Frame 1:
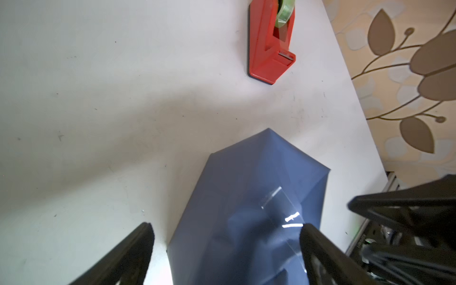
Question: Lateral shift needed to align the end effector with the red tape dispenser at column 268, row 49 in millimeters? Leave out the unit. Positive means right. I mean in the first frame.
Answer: 71

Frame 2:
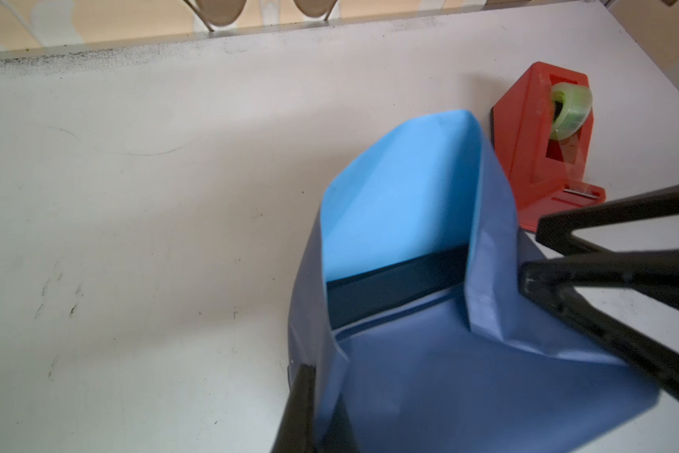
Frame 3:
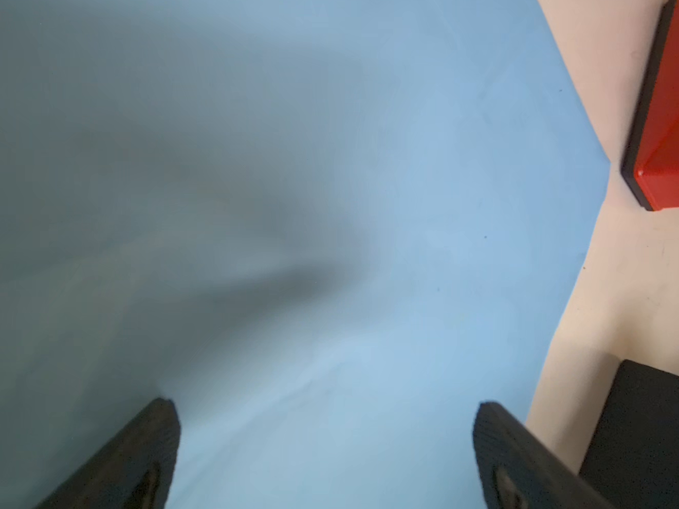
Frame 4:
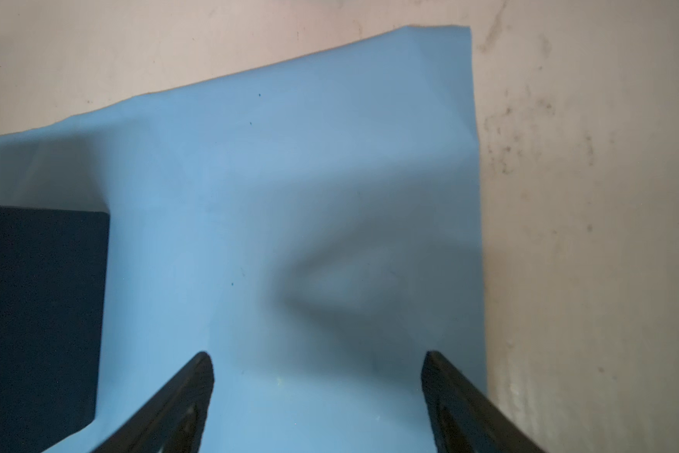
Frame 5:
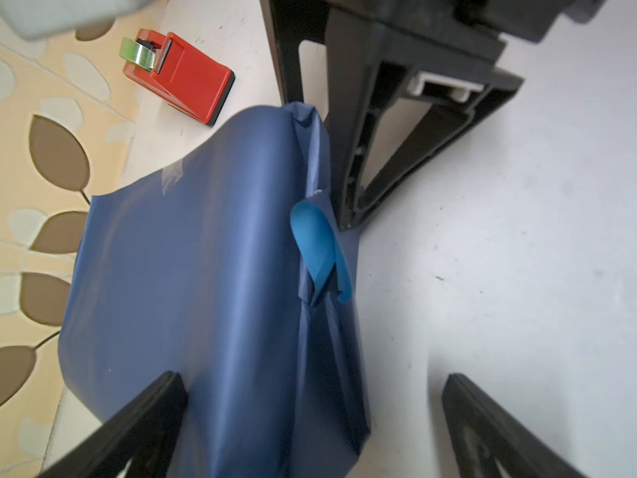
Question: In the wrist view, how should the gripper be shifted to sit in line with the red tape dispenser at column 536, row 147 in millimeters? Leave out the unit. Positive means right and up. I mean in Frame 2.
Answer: 213, 39

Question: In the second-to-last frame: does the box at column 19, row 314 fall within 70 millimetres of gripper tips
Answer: no

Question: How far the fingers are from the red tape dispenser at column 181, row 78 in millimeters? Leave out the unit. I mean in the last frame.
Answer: 293

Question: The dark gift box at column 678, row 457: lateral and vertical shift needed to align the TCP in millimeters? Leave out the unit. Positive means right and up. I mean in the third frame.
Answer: 234, -141

